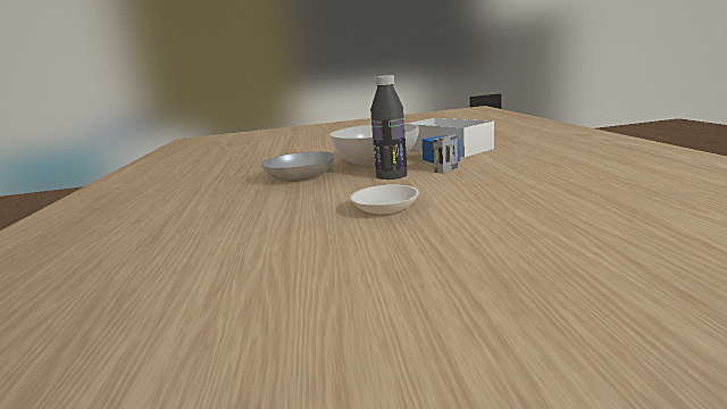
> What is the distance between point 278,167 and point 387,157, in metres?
0.226
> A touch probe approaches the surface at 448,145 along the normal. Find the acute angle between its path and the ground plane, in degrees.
0
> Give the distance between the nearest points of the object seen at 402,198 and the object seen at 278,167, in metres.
0.153
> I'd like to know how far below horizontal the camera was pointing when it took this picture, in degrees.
18
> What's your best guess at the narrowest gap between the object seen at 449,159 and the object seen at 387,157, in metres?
0.045
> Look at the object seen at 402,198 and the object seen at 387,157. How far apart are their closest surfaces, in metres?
0.104
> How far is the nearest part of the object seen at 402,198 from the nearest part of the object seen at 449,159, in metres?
0.142
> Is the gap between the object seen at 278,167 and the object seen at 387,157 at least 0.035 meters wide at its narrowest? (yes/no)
yes
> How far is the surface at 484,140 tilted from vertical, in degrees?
0
